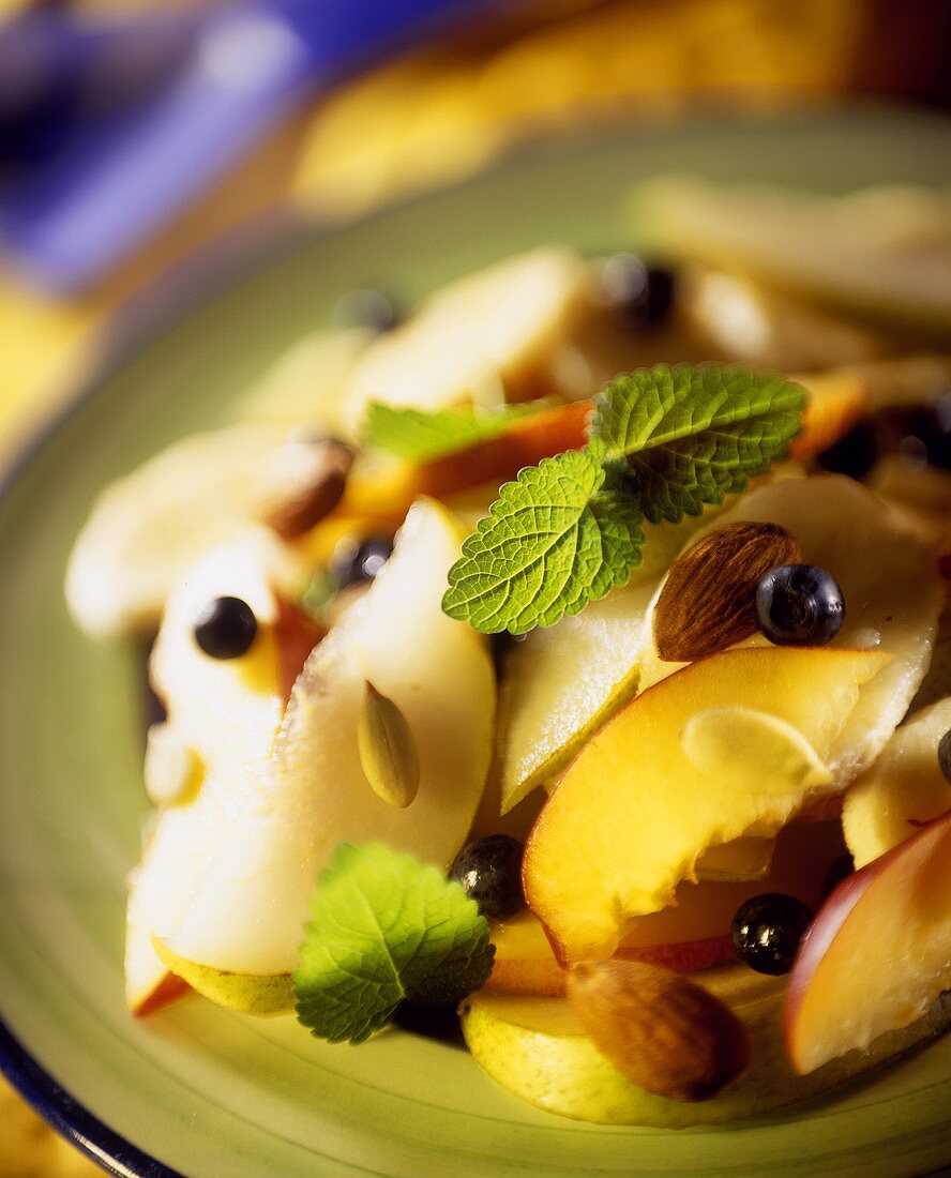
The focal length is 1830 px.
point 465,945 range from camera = 9.0 inches
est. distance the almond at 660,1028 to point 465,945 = 1.1 inches
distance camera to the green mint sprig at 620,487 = 9.7 inches
